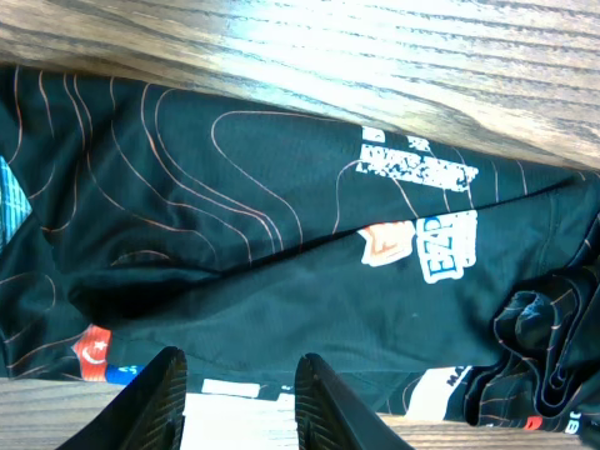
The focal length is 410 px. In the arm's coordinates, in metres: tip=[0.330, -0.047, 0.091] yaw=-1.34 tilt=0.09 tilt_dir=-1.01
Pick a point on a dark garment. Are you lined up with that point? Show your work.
Dark garment: at (171, 208)
Where the gripper would land: (225, 221)
Offset right in the image ≈ -0.022 m
Offset up in the image ≈ 0.007 m
Image right, in the arm's axes = (cos(yaw), sin(yaw)) = (cos(-1.34), sin(-1.34)) = (0.229, -0.973)
Image up, in the arm's axes = (-sin(yaw), cos(yaw)) = (0.973, 0.229)
Move = offset right × image right + offset up × image up = -0.022 × (0.229, -0.973) + 0.007 × (0.973, 0.229) = (0.002, 0.023) m
Target = tip + move = (0.330, -0.047) + (0.002, 0.023) = (0.332, -0.024) m
Length of the move = √(0.002² + 0.023²) = 0.023 m
Lined up (within 0.02 m)? 0.023 ≥ 0.02, so no
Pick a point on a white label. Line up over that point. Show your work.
White label: at (446, 231)
Where the gripper would land: (225, 221)
Offset right in the image ≈ 0.098 m
Offset up in the image ≈ -0.006 m
Image right, in the arm's axes = (cos(yaw), sin(yaw)) = (cos(-1.34), sin(-1.34)) = (0.229, -0.973)
Image up, in the arm's axes = (-sin(yaw), cos(yaw)) = (0.973, 0.229)
Move = offset right × image right + offset up × image up = 0.098 × (0.229, -0.973) + (-0.006) × (0.973, 0.229) = (0.017, -0.097) m
Target = tip + move = (0.330, -0.047) + (0.017, -0.097) = (0.347, -0.144) m
Length of the move = √(0.017² + (-0.097)²) = 0.098 m
Lined up before the move (within 0.02 m)? 0.098 ≥ 0.02, so no
